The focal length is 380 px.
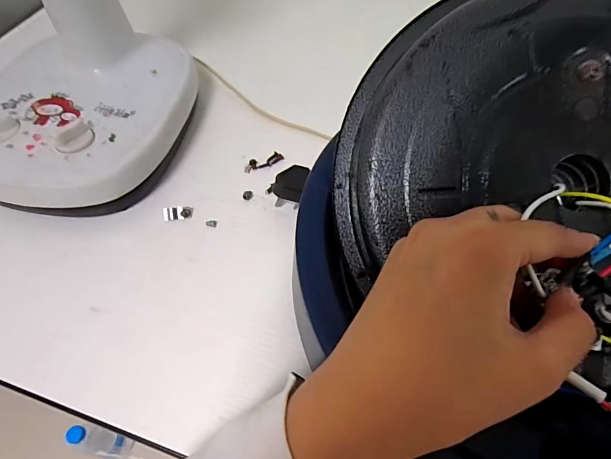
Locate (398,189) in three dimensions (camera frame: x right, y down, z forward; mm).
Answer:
(52, -22, 214)

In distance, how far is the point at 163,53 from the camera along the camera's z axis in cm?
37.4

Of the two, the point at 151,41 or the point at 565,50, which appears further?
the point at 151,41

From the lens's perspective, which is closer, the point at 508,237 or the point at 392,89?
the point at 508,237

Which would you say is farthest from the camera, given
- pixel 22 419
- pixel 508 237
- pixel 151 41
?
pixel 22 419

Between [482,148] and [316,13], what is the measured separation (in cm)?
42.7

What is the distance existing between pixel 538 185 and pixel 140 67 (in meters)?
0.346

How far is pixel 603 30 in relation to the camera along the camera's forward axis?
0.701 feet

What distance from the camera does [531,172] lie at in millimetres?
213

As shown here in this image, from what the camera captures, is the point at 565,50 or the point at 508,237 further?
the point at 565,50

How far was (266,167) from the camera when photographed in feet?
1.193

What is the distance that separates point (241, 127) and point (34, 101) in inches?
7.19

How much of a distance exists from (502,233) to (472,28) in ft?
0.462

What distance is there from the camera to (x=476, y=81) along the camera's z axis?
0.214 meters

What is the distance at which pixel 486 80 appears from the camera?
0.214 meters

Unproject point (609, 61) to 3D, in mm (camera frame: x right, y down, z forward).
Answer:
(169, -93, 213)

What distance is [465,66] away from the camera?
0.706 ft

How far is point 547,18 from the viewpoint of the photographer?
21.4 cm

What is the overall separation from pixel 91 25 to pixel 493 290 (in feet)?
1.235

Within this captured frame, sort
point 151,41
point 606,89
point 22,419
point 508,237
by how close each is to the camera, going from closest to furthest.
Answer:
1. point 508,237
2. point 606,89
3. point 151,41
4. point 22,419

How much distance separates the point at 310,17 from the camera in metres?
0.532

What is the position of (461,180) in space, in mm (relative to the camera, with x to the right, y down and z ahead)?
(87, -27, 213)
